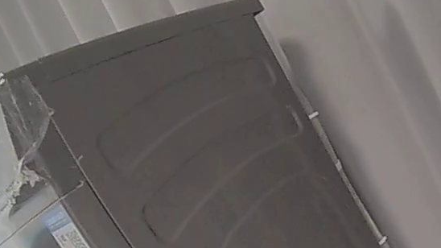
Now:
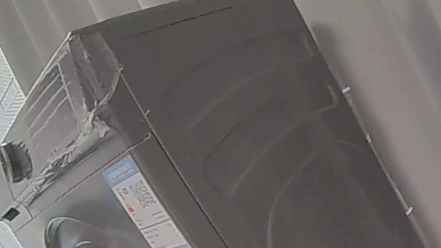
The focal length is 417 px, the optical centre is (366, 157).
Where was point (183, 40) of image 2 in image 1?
[124, 75]
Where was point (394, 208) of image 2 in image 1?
[365, 238]
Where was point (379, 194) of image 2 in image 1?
[348, 225]
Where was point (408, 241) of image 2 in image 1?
out of view
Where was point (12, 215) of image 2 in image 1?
out of view
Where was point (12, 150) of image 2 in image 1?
out of view
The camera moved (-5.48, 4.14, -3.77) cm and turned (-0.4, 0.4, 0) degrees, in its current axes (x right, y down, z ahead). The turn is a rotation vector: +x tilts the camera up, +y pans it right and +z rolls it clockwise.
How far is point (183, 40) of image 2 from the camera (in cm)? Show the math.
Match in image 1: (124, 75)
Lens distortion: too large to triangulate
Depth by eye ≈ 43.8 cm
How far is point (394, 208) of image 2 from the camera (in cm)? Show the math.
Match in image 1: (365, 238)
Lens distortion: small
Without the rotation = (365, 238) rotated by (0.4, -0.4, 0) degrees = (362, 235)
Disparity in x = 362 − 394 = -32 px
Pixels from centre = 362 − 366 = -4 px
Depth = (focal length × move right − pixels from centre × move ahead) / disparity = (417 × (-5.48) − (-4) × (-3.77)) / (-32) = (-2285.16 − 15.08) / (-32) = -2300.24 / (-32) = 71.9 cm
